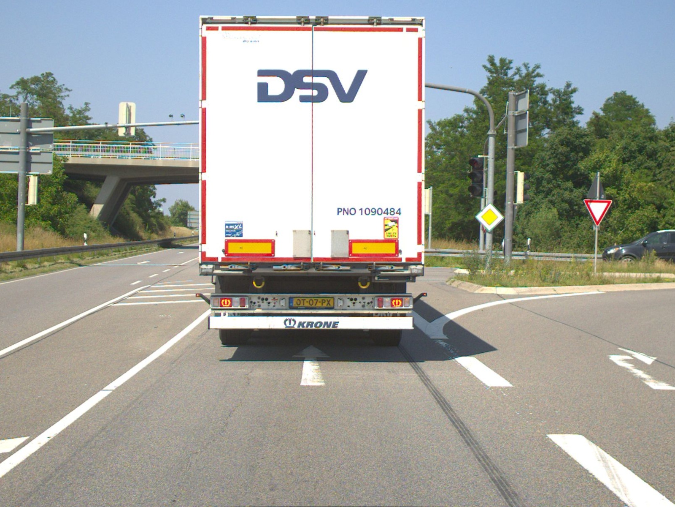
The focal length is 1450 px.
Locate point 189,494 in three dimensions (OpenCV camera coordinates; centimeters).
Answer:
(-83, 135, 816)

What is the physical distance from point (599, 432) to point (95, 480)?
13.6 ft

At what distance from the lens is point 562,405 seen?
12340 millimetres

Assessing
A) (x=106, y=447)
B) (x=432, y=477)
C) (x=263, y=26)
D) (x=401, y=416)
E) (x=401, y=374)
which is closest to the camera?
(x=432, y=477)

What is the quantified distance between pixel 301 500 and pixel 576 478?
1833 millimetres

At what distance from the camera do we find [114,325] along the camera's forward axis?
856 inches

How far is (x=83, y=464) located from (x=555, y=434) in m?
3.63

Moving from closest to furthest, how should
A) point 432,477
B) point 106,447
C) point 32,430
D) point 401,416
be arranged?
point 432,477, point 106,447, point 32,430, point 401,416

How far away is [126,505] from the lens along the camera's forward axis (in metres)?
7.79

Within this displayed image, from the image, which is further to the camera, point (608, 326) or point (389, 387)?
point (608, 326)

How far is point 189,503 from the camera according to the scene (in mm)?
7819

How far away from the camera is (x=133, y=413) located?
1147 cm

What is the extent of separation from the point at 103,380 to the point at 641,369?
19.3 feet

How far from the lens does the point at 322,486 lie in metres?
8.41

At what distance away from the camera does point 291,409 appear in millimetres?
11833

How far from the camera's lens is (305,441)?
10.2 metres

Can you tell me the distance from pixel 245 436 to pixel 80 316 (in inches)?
540

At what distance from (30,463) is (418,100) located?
27.0 feet

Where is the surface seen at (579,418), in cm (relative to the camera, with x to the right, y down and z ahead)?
(193, 131, 1157)

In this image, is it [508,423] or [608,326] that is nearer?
[508,423]

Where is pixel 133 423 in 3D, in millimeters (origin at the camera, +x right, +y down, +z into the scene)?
(-1546, 1277, 10954)

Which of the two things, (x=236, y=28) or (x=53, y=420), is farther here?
(x=236, y=28)

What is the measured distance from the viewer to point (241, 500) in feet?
26.2
